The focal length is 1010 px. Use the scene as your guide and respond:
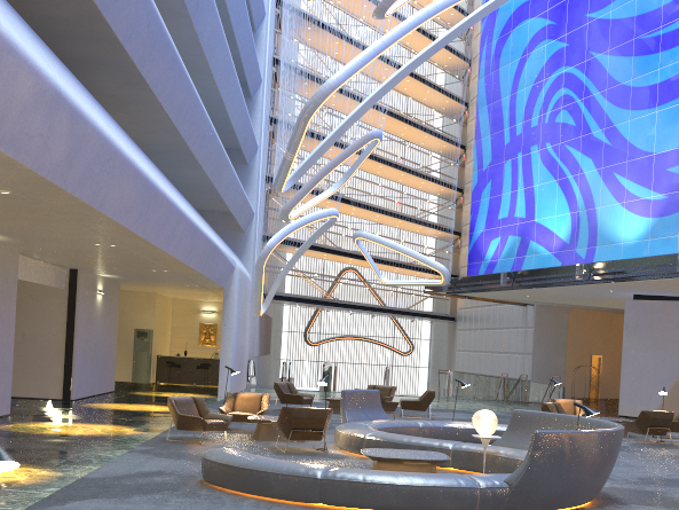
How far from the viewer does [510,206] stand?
128 feet

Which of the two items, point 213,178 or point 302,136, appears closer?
point 302,136

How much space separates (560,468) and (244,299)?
25613 mm

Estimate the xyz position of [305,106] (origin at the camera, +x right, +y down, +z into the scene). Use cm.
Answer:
(-80, -349, 2446)

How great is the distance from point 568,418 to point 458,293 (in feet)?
87.0

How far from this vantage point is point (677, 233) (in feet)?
95.2

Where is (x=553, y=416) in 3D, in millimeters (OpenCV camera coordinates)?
(3178, 2389, 14820)

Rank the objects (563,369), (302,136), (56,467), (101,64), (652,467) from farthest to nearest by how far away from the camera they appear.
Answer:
(563,369)
(302,136)
(101,64)
(652,467)
(56,467)

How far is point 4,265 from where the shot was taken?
20.4 metres

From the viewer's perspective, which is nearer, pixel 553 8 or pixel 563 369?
pixel 553 8

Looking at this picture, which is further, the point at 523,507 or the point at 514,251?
the point at 514,251

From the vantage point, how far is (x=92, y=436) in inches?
696

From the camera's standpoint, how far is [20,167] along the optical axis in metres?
10.7

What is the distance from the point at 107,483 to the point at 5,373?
950 cm

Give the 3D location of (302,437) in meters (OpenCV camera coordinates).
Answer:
(-0.61, 3.04, 16.76)

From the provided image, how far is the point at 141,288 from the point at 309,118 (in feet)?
44.2

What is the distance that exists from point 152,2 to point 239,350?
2081 cm

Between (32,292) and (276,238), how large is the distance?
891cm

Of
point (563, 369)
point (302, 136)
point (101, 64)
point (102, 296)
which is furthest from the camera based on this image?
point (563, 369)

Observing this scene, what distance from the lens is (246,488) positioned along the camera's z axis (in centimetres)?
1151

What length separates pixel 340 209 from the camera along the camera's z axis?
5251 cm

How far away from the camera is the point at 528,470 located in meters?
11.1

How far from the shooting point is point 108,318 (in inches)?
1201
